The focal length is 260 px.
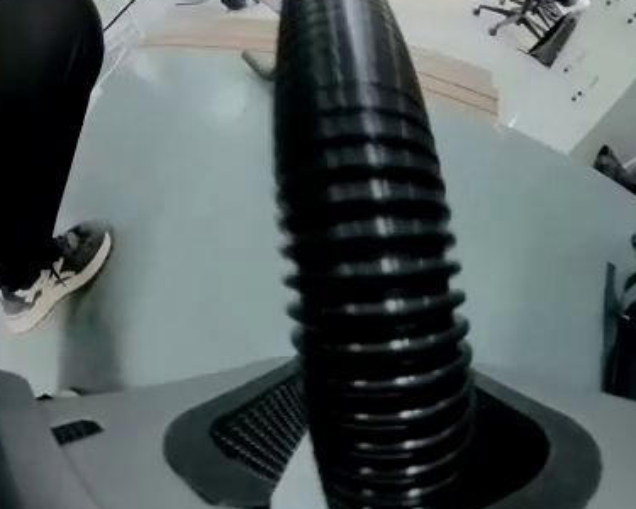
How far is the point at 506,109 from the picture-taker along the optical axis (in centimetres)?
90.7

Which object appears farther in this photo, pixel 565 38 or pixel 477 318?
pixel 565 38

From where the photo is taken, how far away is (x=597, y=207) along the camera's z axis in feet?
1.257

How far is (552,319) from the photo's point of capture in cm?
33.0

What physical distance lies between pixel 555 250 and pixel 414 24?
1773 millimetres

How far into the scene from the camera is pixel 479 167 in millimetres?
450

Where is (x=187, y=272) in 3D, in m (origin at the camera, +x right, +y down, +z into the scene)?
(-0.226, 0.032, 0.441)

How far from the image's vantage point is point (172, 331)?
409 mm

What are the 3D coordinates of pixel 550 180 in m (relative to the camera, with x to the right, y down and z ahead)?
(0.520, -0.166, 0.421)

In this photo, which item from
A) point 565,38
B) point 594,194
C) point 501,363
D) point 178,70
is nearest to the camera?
point 501,363

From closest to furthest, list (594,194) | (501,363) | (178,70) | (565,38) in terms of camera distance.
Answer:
(501,363) < (594,194) < (178,70) < (565,38)

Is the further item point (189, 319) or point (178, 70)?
point (178, 70)

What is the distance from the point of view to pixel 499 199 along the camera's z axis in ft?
1.379

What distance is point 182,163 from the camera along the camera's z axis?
20.74 inches

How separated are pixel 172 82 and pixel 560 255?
1091mm

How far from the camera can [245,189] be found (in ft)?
1.589

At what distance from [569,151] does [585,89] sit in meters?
0.347

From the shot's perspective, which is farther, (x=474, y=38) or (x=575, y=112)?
(x=474, y=38)

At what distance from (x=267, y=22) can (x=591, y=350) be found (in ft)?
5.143

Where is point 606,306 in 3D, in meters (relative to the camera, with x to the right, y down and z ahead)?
(0.555, 0.118, 0.310)

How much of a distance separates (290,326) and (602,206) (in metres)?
0.755

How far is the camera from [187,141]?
0.549 meters

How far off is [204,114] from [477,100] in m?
0.822
